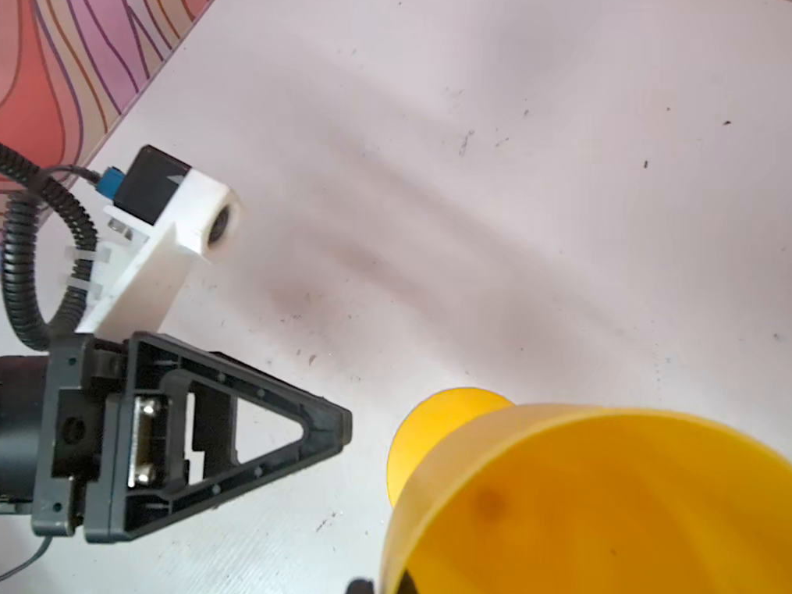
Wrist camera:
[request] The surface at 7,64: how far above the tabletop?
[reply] 6.8 centimetres.
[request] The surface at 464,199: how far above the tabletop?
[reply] 0.0 centimetres.
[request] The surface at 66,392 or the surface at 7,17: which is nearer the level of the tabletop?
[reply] The surface at 7,17.
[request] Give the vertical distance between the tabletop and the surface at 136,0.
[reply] 1.8 centimetres.
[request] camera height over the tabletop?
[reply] 37.2 centimetres.
